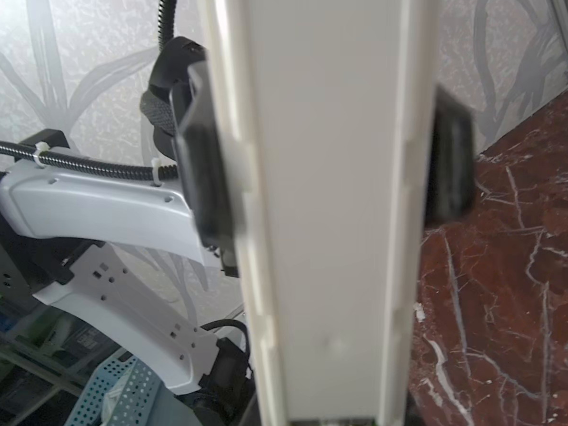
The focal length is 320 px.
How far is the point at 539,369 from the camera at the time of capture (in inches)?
11.20

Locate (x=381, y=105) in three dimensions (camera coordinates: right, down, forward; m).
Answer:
(0.013, -0.014, 0.041)

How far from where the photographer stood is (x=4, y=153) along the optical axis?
11.84 inches

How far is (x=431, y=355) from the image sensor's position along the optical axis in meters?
0.376

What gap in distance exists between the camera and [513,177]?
463 mm

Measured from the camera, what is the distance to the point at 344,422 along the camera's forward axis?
6.5cm

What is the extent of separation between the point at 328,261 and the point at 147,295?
0.383 m

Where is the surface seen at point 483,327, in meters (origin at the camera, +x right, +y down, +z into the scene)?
(0.234, 0.126, 0.350)

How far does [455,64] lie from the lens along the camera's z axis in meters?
0.573

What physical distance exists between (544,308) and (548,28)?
20.59 inches

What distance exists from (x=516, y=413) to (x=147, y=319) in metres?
0.385

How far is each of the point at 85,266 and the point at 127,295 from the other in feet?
0.166

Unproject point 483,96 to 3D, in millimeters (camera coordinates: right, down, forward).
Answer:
(402, -220, 594)

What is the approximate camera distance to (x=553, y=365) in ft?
0.910

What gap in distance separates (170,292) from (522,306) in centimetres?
72.9

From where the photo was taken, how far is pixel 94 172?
276 mm

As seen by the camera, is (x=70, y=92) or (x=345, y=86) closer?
(x=345, y=86)

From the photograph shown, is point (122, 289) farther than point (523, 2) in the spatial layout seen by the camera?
No

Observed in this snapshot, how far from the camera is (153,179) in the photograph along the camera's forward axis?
266mm

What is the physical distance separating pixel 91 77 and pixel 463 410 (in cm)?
72.9

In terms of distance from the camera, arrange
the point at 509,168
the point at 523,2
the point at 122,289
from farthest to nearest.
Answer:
the point at 523,2
the point at 509,168
the point at 122,289

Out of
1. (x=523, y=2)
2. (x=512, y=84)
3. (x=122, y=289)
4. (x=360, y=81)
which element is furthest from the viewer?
(x=512, y=84)

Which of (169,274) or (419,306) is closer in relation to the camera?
(419,306)
